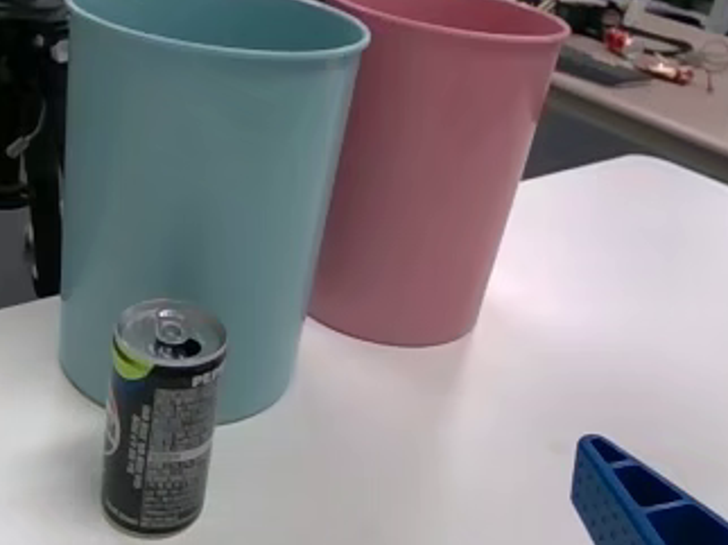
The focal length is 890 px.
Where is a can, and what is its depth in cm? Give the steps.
Position in the image: (163, 387)
Opposite edges: (152, 533), (173, 301)
Apparent size = √((173 − 152)² + (533 − 301)²) = 233 px
True size ≈ 11.1 cm
Depth = focal length × true size ÷ apparent size = 890 × 11.1 ÷ 233 = 42.4 cm
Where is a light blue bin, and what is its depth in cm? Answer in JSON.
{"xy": [213, 148], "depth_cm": 42.7}
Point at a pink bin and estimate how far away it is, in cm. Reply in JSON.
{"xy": [444, 120], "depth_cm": 54.0}
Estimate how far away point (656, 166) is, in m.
1.054
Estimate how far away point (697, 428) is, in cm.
56.9
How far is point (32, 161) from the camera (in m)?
0.960
